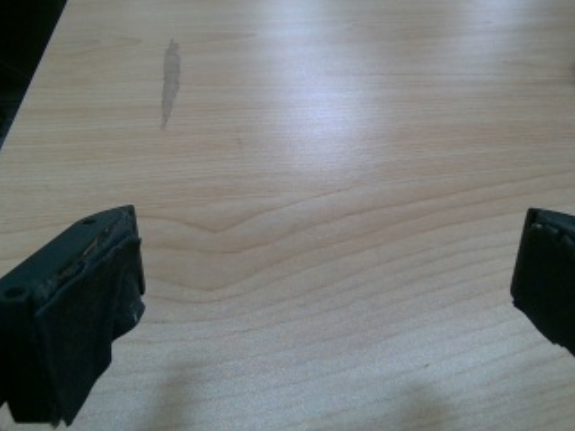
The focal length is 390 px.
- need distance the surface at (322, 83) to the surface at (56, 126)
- 0.140 metres
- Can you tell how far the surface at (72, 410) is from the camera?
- 0.066 metres
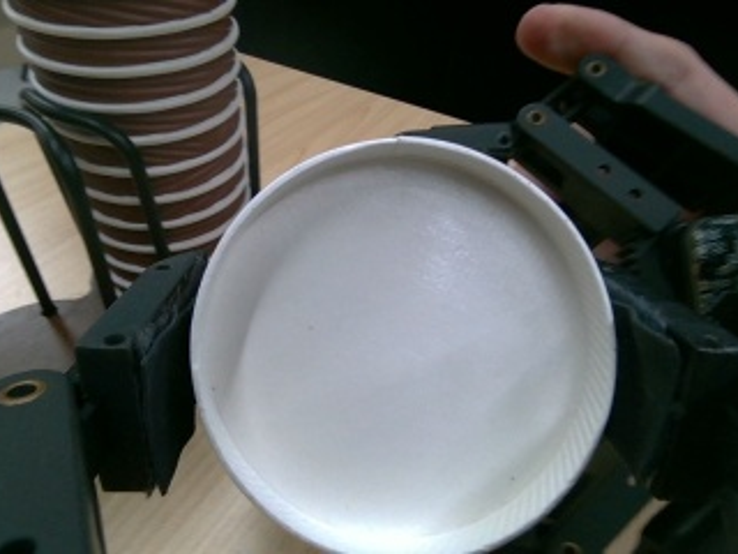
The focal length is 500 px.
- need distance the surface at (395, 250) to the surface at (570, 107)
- 0.101 metres
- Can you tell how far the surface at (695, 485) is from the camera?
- 0.081 metres
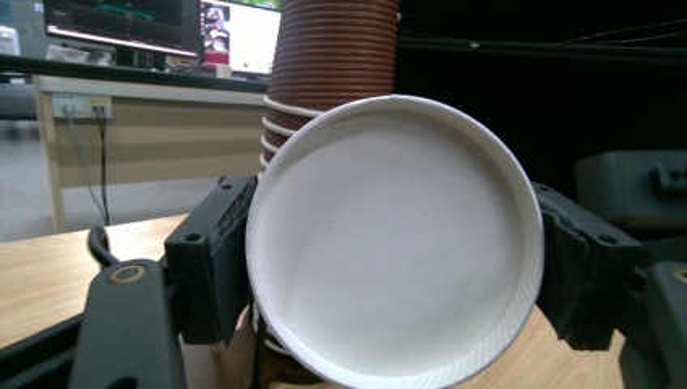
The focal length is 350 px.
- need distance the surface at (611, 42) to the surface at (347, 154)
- 1.152 metres
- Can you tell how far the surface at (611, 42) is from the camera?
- 0.915 metres
